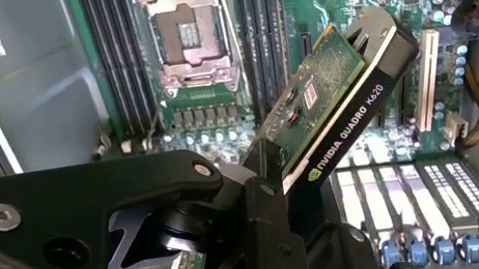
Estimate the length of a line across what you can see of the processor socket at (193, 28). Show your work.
Real size ≈ 6.7 cm
Opposite edges: (153, 38), (231, 20)
Apparent size = √((231 − 153)² + (38 − 20)²) = 80 px
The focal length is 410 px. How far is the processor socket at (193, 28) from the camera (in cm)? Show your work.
Distance from the camera = focal length × real size / apparent size = 410 × 6.7 / 80 = 34.3 cm
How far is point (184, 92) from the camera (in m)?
0.367
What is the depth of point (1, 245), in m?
0.061
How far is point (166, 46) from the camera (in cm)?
34.5
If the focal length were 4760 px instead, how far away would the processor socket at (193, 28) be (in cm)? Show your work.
Distance from the camera = focal length × real size / apparent size = 4760 × 6.7 / 80 = 398.6 cm
